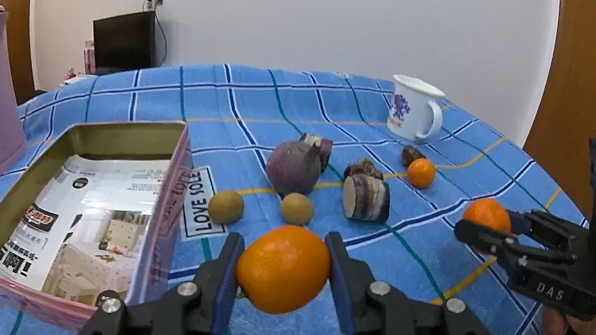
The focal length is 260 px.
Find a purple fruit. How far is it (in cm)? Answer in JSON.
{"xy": [294, 166], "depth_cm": 22.3}
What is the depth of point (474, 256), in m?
0.192
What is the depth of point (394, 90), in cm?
40.2
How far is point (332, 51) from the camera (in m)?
1.232
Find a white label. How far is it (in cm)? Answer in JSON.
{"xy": [196, 223], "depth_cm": 19.8}
